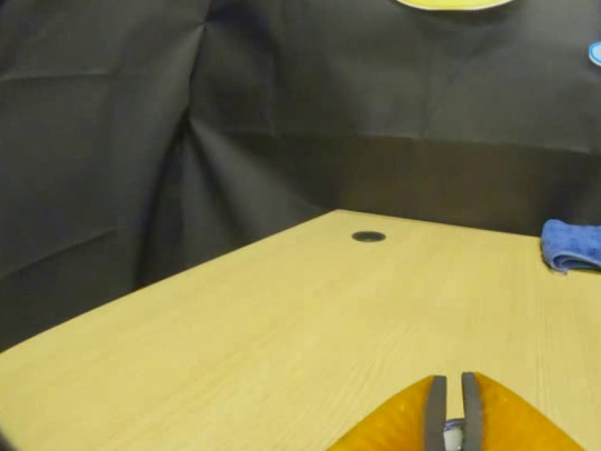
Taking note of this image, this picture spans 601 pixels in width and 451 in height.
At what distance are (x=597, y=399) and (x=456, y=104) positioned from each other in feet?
1.977

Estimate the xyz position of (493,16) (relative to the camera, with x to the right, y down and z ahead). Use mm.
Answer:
(321, -476, 507)

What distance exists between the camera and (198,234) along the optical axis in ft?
3.026

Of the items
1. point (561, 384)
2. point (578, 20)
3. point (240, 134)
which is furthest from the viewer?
point (240, 134)

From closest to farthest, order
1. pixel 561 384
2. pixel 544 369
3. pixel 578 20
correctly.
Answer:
pixel 561 384 → pixel 544 369 → pixel 578 20

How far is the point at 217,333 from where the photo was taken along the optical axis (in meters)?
0.337

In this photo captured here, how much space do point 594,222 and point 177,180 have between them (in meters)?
0.956

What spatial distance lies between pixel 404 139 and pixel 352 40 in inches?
10.55

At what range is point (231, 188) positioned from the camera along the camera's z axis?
863 millimetres

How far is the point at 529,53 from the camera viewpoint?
1.611 ft

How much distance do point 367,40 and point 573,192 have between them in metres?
0.543

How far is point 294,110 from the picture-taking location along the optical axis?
2.459 feet

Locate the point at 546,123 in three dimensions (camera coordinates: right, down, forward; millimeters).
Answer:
(426, -221, 506)

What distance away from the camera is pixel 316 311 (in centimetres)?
37.7

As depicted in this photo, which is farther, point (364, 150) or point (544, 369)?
point (364, 150)

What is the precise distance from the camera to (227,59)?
780 millimetres

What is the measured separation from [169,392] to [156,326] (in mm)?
114

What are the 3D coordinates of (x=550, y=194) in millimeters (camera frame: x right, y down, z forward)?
(453, -69, 534)

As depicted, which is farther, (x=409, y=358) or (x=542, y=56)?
(x=542, y=56)

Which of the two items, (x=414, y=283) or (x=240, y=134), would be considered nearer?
(x=414, y=283)

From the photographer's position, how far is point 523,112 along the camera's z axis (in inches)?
20.67

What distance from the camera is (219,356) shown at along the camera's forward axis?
11.85 inches

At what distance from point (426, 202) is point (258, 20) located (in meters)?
0.629
